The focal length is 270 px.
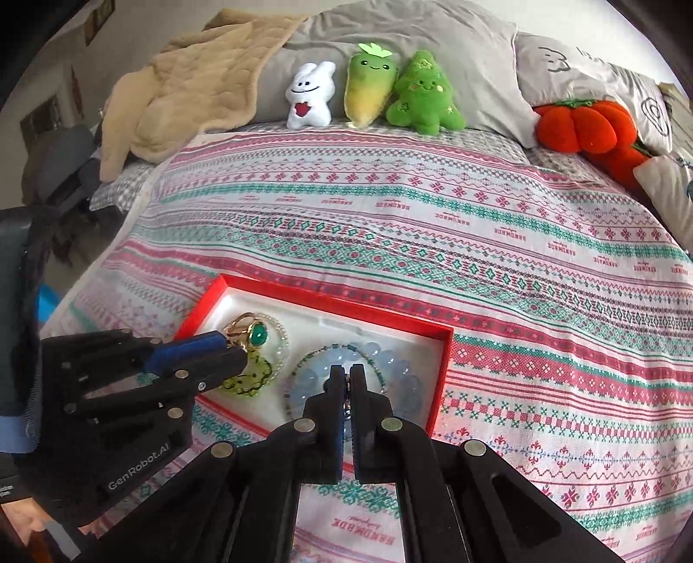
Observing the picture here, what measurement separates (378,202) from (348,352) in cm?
20.6

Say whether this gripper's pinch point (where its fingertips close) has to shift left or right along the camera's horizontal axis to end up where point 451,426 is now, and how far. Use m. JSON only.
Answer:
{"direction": "right", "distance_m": 0.069}

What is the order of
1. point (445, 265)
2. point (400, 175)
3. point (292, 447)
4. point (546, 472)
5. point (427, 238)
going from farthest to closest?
point (400, 175) > point (427, 238) > point (445, 265) > point (546, 472) > point (292, 447)

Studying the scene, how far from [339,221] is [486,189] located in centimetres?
18.9

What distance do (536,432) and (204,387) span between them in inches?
8.24

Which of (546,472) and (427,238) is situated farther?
(427,238)

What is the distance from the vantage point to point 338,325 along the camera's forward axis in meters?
0.172

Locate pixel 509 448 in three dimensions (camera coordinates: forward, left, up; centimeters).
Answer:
(13.7, -11.0, -9.8)

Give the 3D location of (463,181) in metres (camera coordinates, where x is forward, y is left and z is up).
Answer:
(0.289, -0.146, 0.155)

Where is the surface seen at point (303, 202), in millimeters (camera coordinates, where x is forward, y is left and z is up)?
(320, 56, 130)

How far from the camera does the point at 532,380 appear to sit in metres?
0.160

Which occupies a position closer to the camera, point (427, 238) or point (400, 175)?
point (427, 238)

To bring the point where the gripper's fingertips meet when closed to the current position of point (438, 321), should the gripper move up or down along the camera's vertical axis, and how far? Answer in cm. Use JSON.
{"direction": "up", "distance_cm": 2.3}

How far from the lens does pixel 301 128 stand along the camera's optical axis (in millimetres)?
496

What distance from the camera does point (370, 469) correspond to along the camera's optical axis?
0.217 feet

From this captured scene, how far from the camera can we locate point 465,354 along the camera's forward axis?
0.610 feet

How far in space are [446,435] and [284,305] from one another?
5.65 inches

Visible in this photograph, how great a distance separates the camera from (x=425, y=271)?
21.9 cm

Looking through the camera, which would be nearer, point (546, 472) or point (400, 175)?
point (546, 472)

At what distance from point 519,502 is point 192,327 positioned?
0.677 ft

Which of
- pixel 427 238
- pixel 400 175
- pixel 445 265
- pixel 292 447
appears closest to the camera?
pixel 292 447

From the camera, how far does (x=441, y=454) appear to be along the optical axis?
2.69 inches

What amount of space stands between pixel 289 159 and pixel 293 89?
275 mm

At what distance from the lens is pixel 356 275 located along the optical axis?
0.229 metres

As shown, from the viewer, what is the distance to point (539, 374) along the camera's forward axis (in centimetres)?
15.9

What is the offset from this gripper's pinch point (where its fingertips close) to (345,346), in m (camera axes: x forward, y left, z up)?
(0.028, 0.002, 0.011)

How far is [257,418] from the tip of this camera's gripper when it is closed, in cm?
6.5
